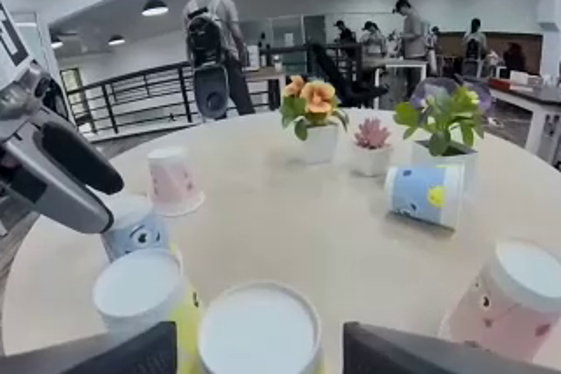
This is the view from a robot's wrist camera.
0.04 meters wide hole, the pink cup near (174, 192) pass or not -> No.
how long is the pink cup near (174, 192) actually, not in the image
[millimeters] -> About 91 millimeters.
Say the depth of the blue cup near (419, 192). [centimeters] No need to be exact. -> About 25 centimeters.
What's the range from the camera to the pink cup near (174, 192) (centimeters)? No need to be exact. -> About 34 centimeters.
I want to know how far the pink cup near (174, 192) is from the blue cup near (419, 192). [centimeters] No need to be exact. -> About 29 centimeters.
